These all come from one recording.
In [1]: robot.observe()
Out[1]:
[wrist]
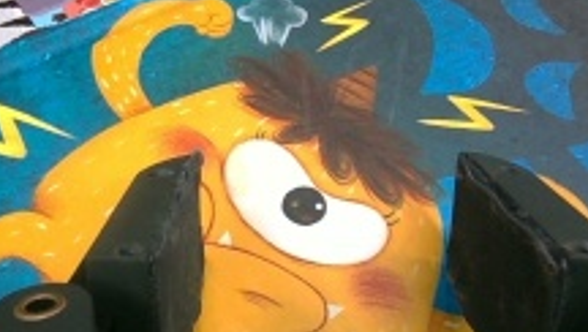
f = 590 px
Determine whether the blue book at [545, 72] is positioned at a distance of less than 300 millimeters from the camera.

Yes

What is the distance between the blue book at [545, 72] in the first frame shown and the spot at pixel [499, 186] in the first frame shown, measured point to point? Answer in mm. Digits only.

63

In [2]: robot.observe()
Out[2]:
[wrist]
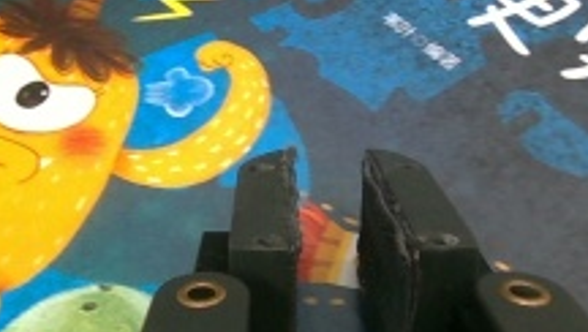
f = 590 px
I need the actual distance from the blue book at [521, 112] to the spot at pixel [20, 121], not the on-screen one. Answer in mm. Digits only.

113

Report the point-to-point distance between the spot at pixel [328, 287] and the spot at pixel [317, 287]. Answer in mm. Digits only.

3

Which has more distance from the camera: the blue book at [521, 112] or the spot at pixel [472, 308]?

blue book at [521, 112]

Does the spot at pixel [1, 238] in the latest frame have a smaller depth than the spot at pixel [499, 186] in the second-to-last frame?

No

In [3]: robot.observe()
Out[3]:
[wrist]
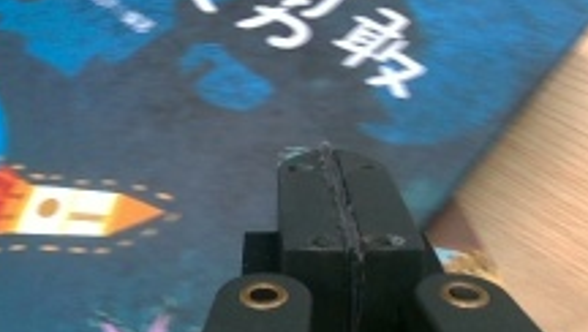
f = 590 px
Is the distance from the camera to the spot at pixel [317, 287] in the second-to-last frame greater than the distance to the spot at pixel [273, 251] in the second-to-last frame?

Yes

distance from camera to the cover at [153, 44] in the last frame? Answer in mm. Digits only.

144

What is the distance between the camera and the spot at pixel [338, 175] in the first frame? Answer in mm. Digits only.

119

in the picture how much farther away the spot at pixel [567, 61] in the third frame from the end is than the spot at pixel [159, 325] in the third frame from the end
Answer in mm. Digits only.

67

